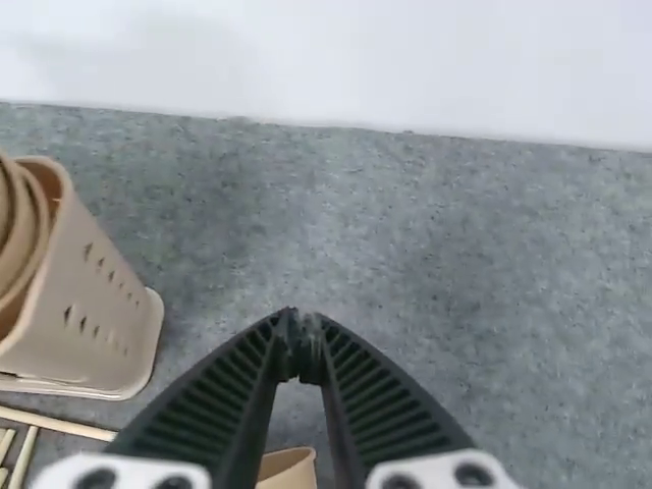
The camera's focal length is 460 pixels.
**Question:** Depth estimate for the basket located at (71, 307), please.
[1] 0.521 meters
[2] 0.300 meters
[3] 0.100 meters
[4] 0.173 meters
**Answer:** 4

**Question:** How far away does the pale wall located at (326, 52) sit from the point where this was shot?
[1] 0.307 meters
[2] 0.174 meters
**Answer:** 1

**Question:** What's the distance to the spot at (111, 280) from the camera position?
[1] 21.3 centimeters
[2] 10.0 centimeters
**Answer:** 1

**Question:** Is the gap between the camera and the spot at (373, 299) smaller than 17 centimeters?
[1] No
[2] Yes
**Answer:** 1

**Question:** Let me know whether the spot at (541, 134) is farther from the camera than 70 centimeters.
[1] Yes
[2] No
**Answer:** 2

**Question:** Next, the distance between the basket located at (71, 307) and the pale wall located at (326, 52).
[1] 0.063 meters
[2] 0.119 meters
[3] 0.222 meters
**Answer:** 3

